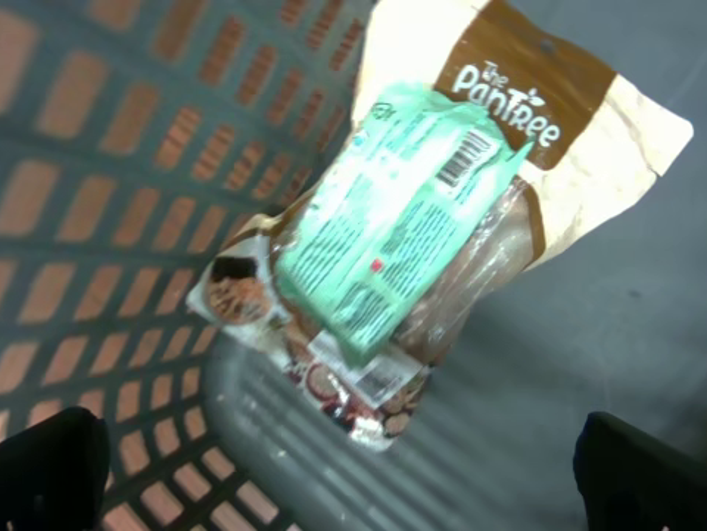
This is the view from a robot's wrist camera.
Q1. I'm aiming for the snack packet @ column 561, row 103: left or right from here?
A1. right

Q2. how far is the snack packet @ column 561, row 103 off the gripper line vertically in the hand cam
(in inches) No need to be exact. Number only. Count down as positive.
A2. -2

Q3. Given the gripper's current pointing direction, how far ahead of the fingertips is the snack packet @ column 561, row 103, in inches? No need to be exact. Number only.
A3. 6

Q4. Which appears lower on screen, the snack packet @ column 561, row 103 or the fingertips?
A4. the fingertips

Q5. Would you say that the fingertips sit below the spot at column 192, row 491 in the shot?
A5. no

